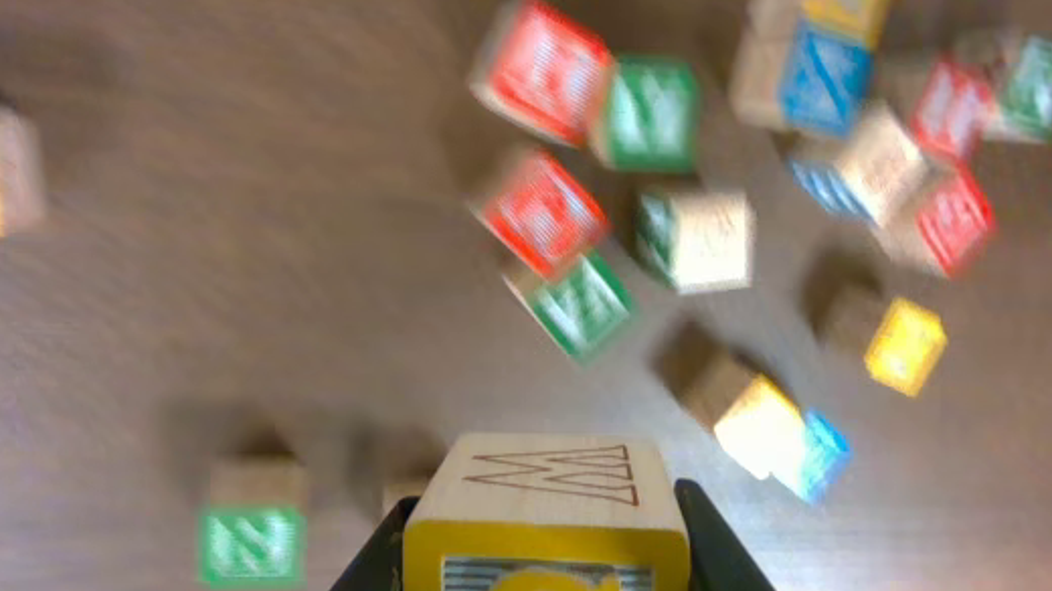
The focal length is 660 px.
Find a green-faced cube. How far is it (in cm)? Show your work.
Location: (648, 114)
Endpoints: (641, 171), (650, 60)
Span in the image = √((650 - 641)² + (171 - 60)²) = 111 px
Actual span ≈ 3.5 cm
Distance from the camera = focal length × actual span / span in the image = 660 × 3.5 / 111 = 20.8 cm
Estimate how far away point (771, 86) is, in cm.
23.2
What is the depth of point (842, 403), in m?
0.316
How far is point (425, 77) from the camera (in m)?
0.222
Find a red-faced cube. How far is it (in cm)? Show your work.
Location: (541, 71)
Endpoints: (518, 124), (569, 20)
Span in the image = √((569 - 518)² + (124 - 20)²) = 116 px
Actual span ≈ 3.4 cm
Distance from the camera = focal length × actual span / span in the image = 660 × 3.4 / 116 = 19.3 cm
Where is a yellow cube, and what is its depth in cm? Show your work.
Location: (909, 341)
Endpoints: (888, 384), (925, 309)
Span in the image = √((925 - 888)² + (384 - 309)²) = 84 px
Actual span ≈ 3.5 cm
Distance from the camera = focal length × actual span / span in the image = 660 × 3.5 / 84 = 27.5 cm
